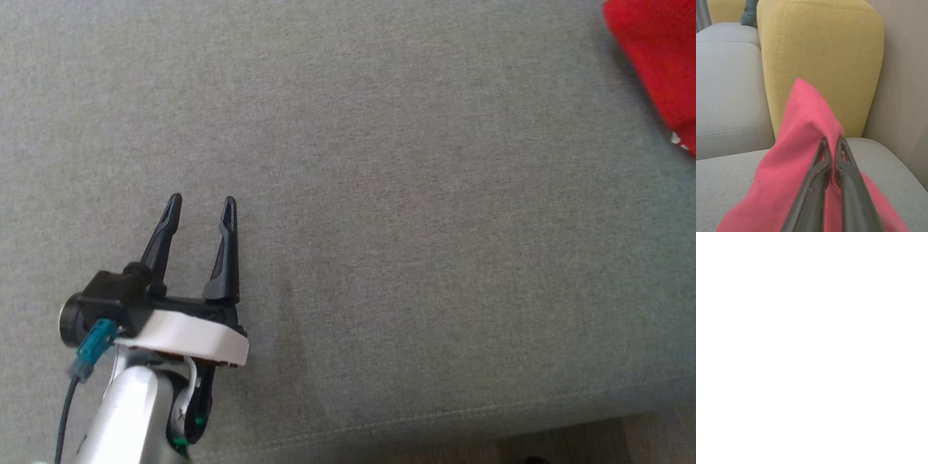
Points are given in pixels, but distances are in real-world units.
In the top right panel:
> How distant is the spot at pixel (812, 43) from the spot at pixel (699, 171)?
341 millimeters
> What depth does the camera see the spot at pixel (812, 43) at?
349 millimeters
> How far is the spot at pixel (922, 34) from where the picture was taken?
322 millimeters
> Compute the norm of the vector from the spot at pixel (869, 162) to the spot at pixel (922, 34).
304 millimeters
